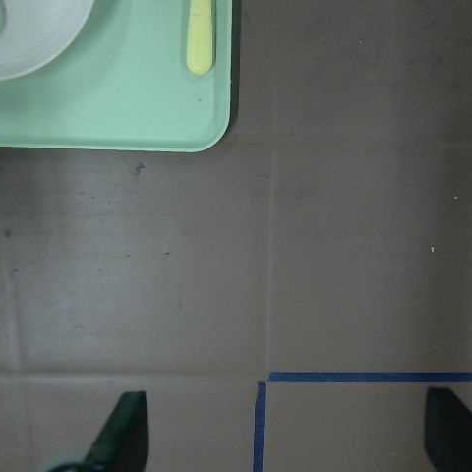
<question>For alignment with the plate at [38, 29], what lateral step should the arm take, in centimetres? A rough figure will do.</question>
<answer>19 left</answer>
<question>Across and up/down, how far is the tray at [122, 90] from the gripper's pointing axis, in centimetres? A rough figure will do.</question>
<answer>12 left; 16 up</answer>
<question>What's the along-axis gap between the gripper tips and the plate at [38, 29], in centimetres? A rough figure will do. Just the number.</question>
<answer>24</answer>
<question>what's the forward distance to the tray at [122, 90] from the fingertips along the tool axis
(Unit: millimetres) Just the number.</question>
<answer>251</answer>
